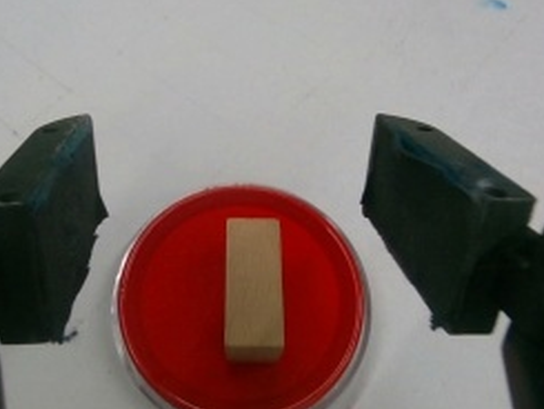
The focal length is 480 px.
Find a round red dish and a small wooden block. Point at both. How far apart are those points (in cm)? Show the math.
Round red dish: pixel (183, 305), depth ≈ 14.8 cm
Small wooden block: pixel (254, 290), depth ≈ 12.4 cm
Difference across the image ≈ 2.2 cm
Depth difference = 14.8 − 12.4 = 2.4 cm
Total distance = √(difference across the image² + depth difference²) = √(2.2² + 2.4²) = 3.3 cm
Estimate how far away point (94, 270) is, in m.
0.170
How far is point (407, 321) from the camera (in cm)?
15.5
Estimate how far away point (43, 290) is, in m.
0.078
